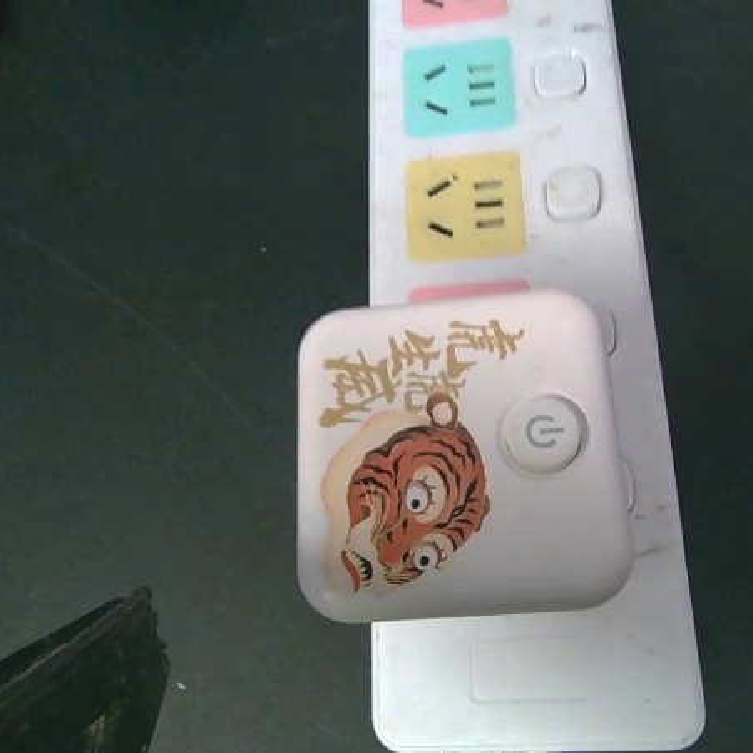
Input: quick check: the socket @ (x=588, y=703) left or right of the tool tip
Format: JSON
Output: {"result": "right"}
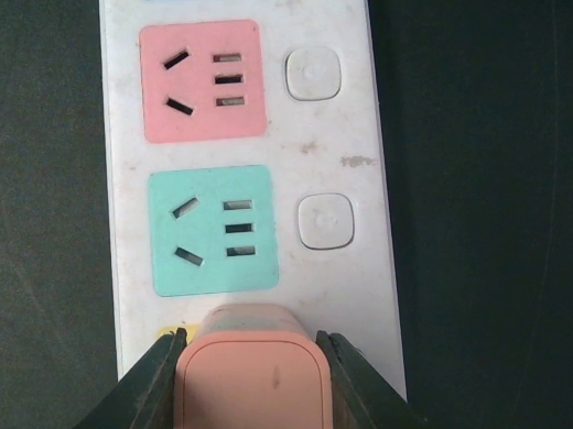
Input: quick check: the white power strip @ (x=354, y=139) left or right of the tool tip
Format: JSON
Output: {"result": "right"}
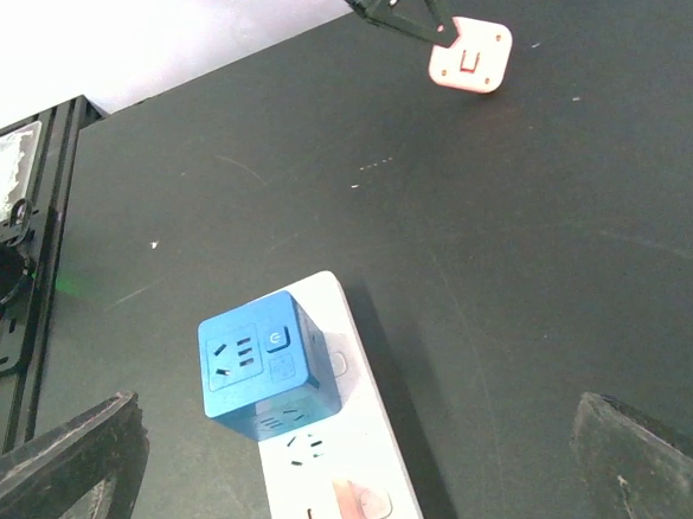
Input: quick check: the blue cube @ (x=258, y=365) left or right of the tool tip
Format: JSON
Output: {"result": "left"}
